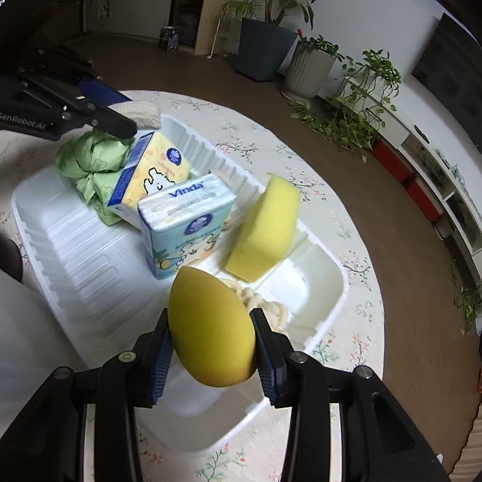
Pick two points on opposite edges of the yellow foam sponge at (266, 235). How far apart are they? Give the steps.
Physical size ≈ 8.1 cm
Edges: (243, 281), (292, 184)
Size in pixels = √((292 - 243)² + (281 - 184)²) = 109 px
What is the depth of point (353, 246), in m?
0.225
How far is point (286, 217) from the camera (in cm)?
13.8
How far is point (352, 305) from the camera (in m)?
0.194
